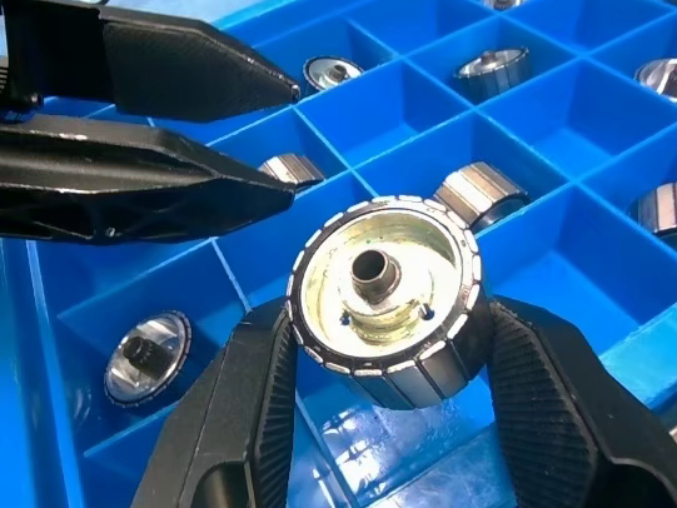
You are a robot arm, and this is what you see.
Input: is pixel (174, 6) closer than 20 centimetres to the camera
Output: no
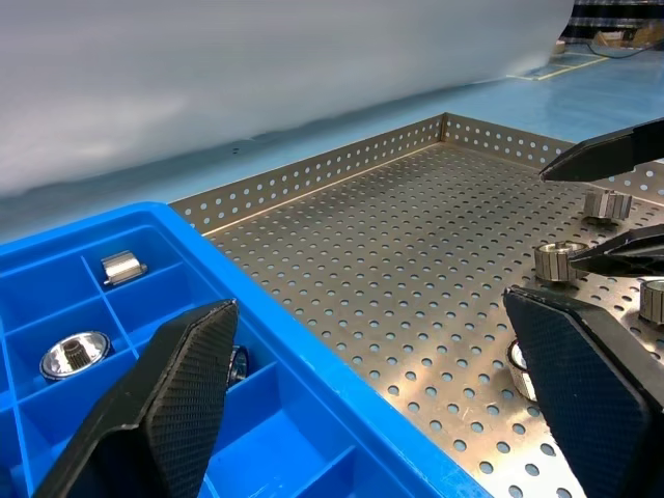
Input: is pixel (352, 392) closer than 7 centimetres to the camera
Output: no
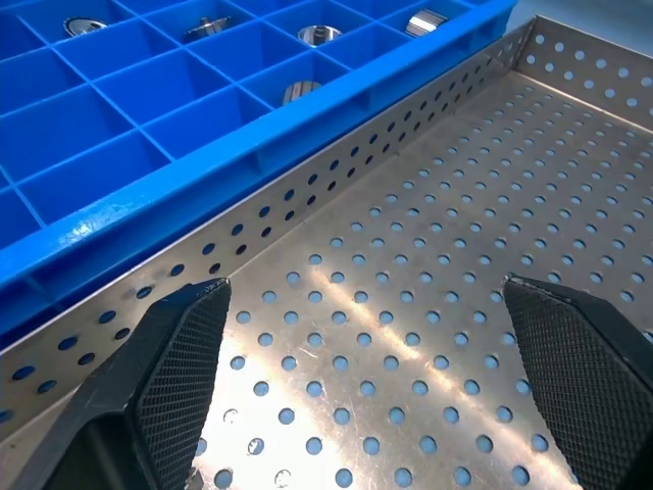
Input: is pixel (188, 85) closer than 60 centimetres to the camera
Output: yes
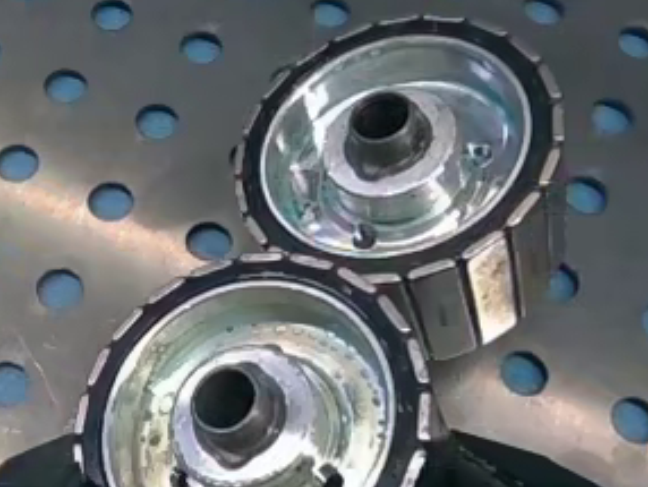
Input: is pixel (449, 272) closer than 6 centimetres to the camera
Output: no
